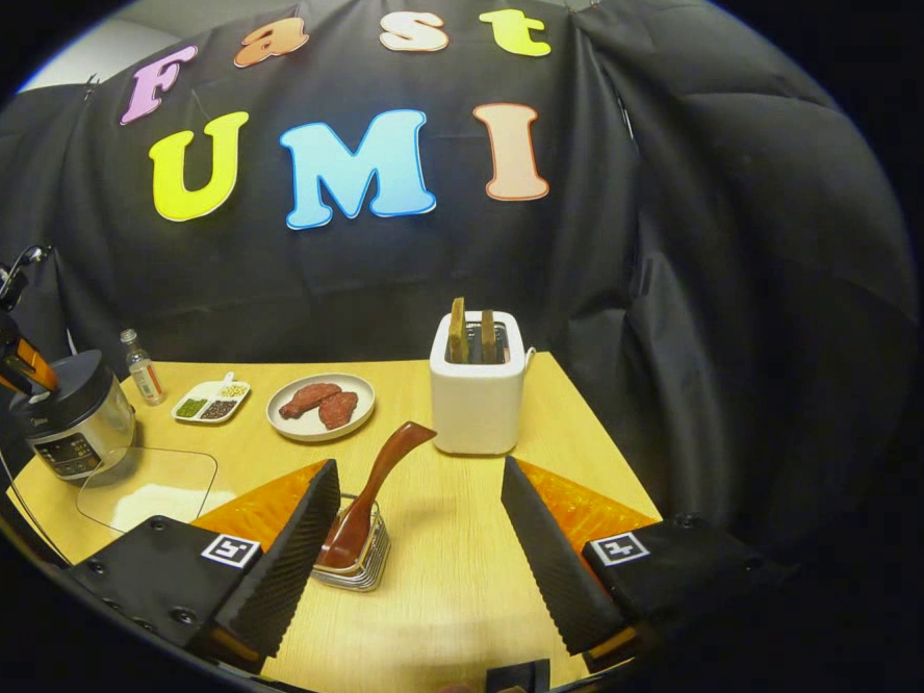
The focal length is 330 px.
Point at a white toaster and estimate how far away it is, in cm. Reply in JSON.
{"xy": [478, 393], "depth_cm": 38.1}
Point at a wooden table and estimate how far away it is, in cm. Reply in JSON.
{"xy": [470, 560], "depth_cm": 24.8}
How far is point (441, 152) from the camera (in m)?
0.685
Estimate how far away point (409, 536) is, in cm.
28.9
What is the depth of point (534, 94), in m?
0.646
